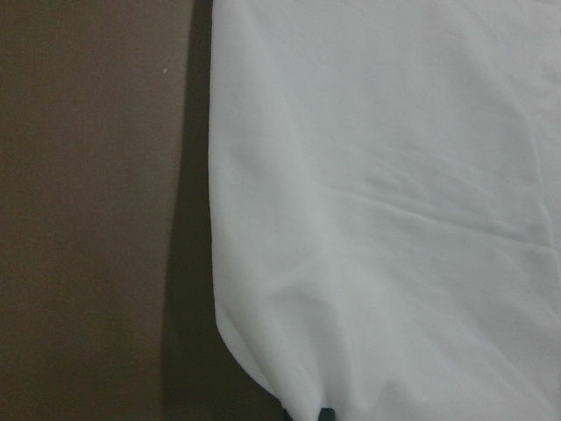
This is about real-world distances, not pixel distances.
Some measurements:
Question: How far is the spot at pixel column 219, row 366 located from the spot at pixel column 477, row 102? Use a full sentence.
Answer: The 3D distance between the spot at pixel column 219, row 366 and the spot at pixel column 477, row 102 comes to 236 mm.

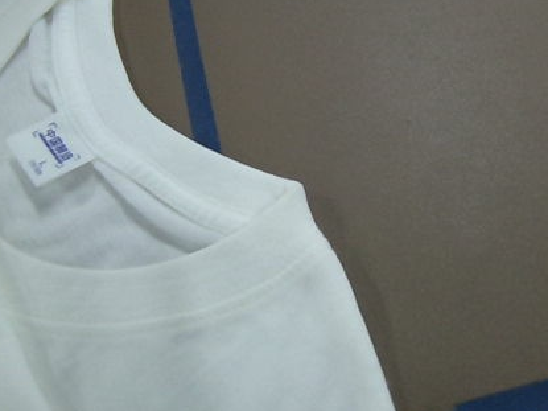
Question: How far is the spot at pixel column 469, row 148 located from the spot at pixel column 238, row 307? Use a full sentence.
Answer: The 3D distance between the spot at pixel column 469, row 148 and the spot at pixel column 238, row 307 comes to 103 mm.

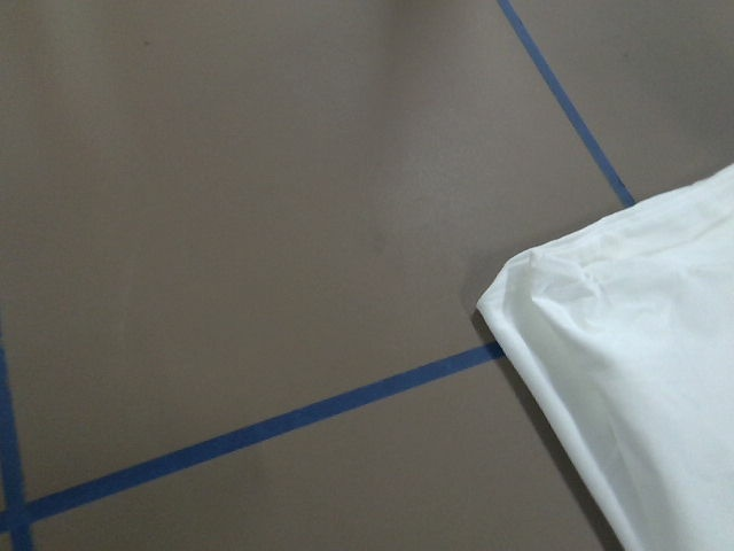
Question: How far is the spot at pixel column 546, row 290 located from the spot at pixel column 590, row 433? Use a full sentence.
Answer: The 3D distance between the spot at pixel column 546, row 290 and the spot at pixel column 590, row 433 comes to 85 mm.

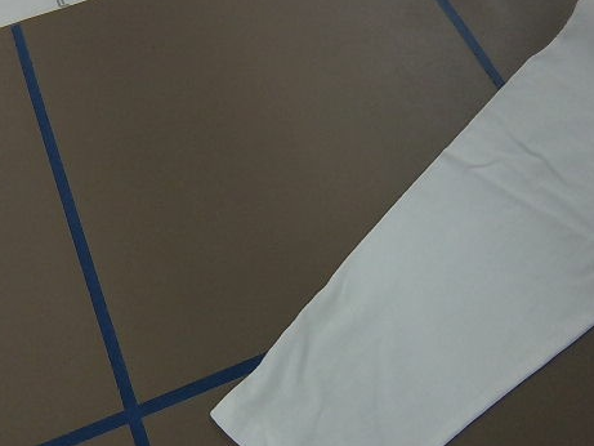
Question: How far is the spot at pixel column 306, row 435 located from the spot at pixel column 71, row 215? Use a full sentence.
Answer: The 3D distance between the spot at pixel column 306, row 435 and the spot at pixel column 71, row 215 comes to 261 mm.

